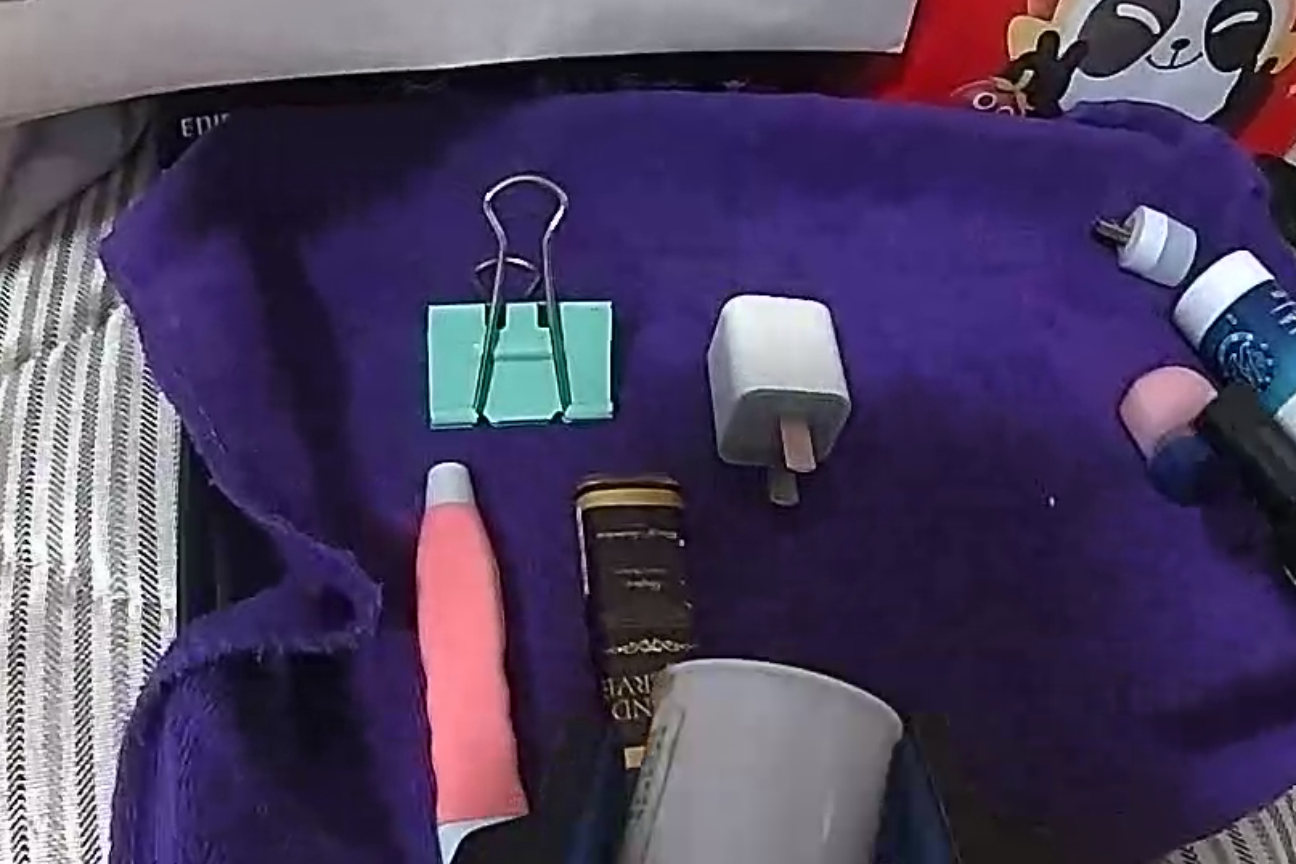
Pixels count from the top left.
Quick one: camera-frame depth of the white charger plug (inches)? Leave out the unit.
8.4
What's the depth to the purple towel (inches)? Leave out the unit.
9.0
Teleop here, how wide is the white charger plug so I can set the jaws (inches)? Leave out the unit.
1.1
